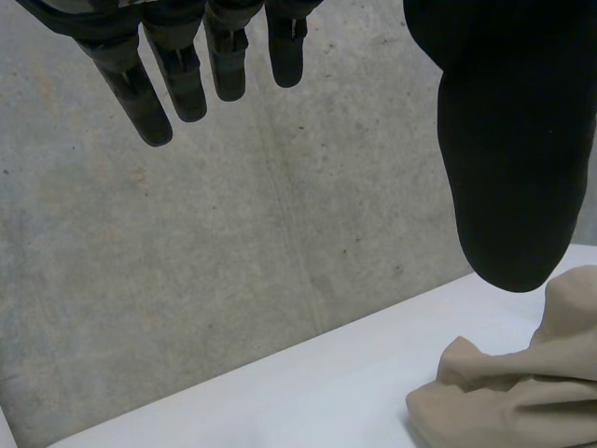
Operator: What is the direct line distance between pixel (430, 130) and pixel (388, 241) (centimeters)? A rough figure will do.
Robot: 27 centimeters
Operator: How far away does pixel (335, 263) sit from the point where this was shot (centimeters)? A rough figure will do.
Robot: 78 centimeters
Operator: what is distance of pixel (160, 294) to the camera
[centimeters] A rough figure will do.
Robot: 68 centimeters
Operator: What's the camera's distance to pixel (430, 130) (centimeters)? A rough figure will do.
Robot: 83 centimeters
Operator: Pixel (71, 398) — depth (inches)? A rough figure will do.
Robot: 25 inches
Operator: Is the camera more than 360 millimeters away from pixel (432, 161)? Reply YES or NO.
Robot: YES
